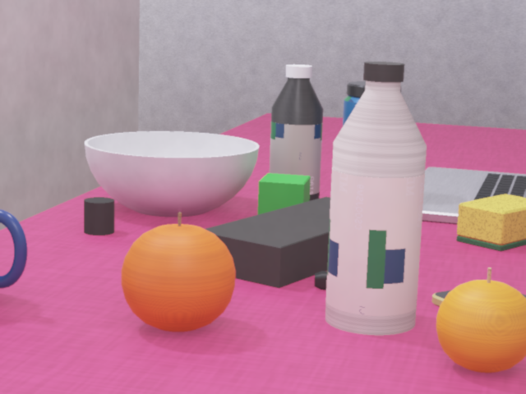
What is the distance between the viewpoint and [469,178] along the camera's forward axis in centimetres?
141.9

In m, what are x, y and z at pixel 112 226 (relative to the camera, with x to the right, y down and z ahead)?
(-0.152, 0.029, 1.097)

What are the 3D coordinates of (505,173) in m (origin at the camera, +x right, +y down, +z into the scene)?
(0.327, -0.032, 1.466)

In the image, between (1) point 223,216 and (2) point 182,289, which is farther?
(1) point 223,216

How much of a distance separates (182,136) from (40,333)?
548mm

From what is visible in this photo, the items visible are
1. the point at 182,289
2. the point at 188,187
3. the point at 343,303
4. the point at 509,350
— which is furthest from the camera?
the point at 188,187

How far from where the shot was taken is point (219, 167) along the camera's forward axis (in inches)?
44.80

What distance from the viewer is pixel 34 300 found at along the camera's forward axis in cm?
86.6

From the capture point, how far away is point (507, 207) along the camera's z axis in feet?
3.594

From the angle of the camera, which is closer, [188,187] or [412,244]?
[412,244]

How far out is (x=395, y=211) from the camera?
79.2cm

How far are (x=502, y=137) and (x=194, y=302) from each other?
125.0cm

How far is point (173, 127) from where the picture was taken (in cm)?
445.9

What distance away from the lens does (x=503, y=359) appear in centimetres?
71.4

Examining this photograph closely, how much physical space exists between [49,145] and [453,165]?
68.4 centimetres

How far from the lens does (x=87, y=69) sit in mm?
1959

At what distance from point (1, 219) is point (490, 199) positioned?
1.764ft
